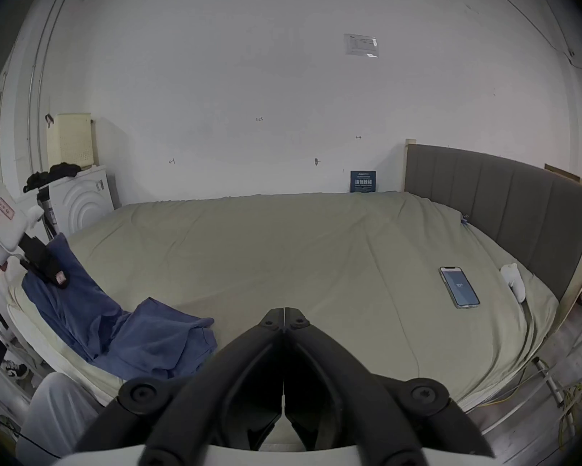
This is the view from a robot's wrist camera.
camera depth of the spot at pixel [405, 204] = 87.9 cm
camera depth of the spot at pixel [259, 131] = 115.7 cm
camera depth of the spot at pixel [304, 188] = 130.6 cm
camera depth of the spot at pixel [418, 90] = 98.4 cm
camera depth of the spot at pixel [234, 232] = 71.4 cm
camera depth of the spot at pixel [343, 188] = 130.3 cm
